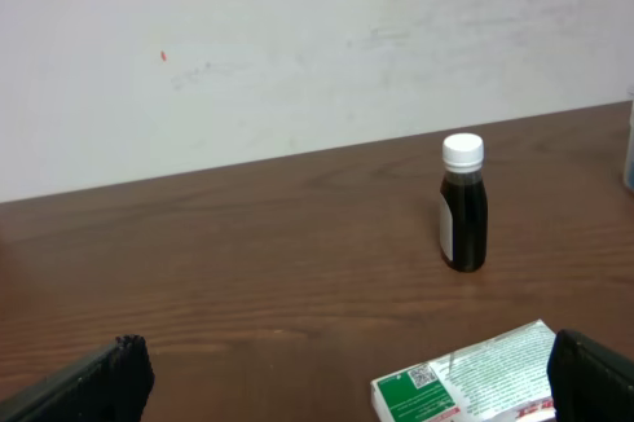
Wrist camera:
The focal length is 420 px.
the bottle near x=463, y=211 offset left or right of the fingertips ... right by 98 millimeters
the bottle near x=463, y=211 forward offset from the jaw tips along the approach axis ... 224 millimeters
